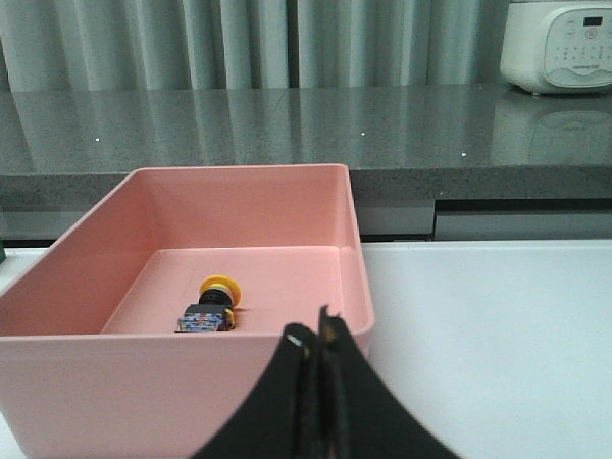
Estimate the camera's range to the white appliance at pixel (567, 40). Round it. 0.86 meters
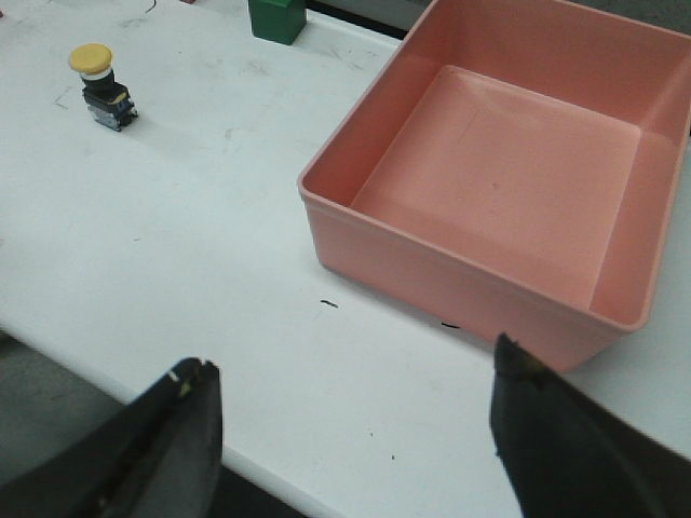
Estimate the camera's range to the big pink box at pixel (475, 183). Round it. 0.50 meters
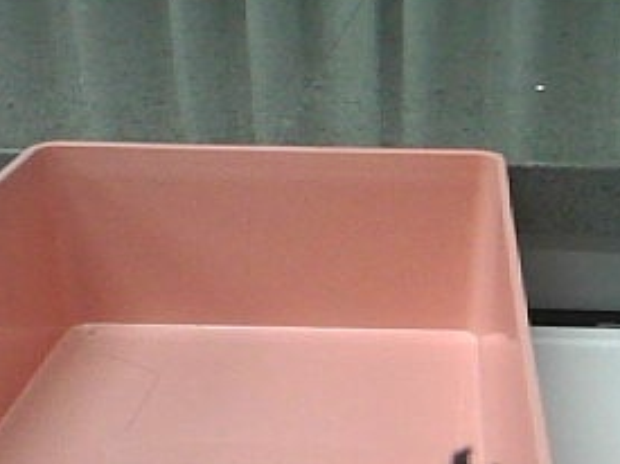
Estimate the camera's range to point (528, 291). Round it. 0.60 meters
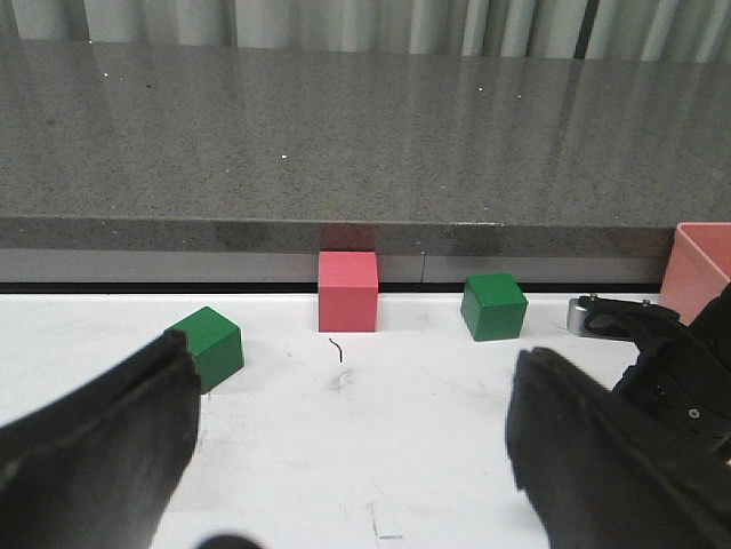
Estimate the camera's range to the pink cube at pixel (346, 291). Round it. 0.54 meters
